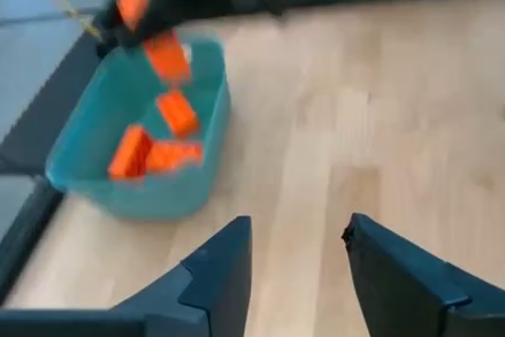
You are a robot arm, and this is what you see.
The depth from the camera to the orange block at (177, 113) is 0.43m.
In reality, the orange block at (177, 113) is 0.03m wide.
